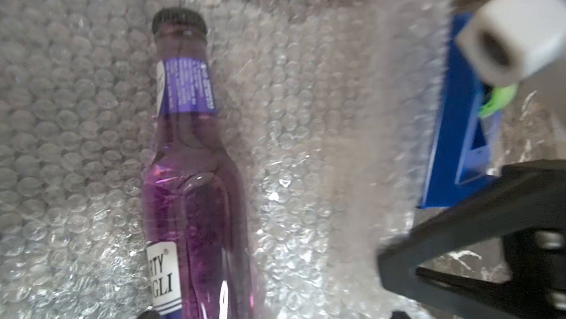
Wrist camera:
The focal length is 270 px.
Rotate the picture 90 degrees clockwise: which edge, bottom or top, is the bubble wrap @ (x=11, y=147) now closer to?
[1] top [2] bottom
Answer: 1
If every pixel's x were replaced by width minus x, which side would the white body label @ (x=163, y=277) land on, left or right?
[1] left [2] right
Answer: 2
